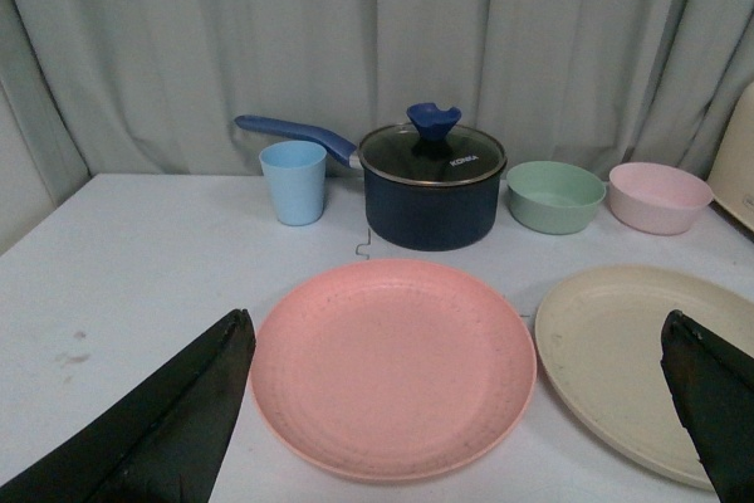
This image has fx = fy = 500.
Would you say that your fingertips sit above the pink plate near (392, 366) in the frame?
Yes
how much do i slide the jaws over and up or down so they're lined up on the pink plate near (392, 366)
1.6 cm to the left, 25.6 cm down
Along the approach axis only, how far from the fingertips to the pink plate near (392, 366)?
Approximately 22.1 cm
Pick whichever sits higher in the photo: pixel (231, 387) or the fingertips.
The fingertips
